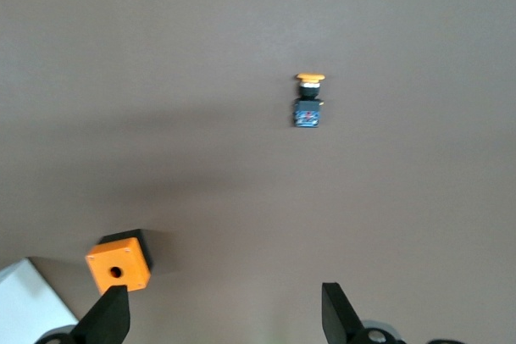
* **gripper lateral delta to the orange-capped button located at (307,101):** 10 centimeters right
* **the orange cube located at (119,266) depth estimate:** 51 centimeters
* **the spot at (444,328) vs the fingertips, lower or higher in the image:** lower
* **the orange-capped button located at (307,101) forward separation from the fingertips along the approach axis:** 33 centimeters
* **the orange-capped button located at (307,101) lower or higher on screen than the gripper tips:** higher
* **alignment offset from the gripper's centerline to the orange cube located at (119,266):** 18 centimeters left, 13 centimeters down
